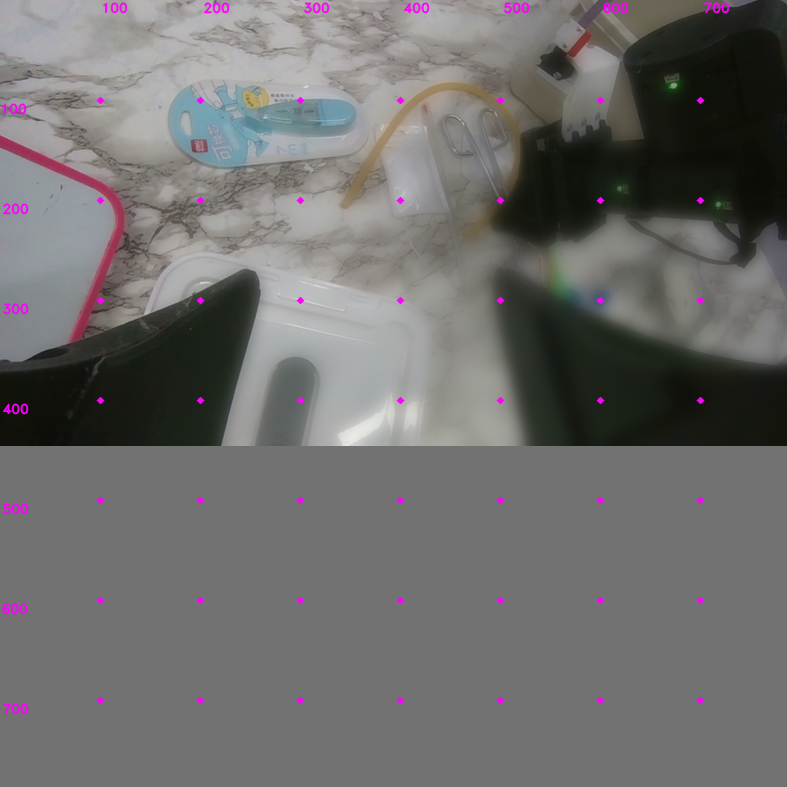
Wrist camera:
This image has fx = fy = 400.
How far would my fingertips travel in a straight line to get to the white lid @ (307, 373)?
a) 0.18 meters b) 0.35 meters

a

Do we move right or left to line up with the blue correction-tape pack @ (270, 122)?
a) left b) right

a

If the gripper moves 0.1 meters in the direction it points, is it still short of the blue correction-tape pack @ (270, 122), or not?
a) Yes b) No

a

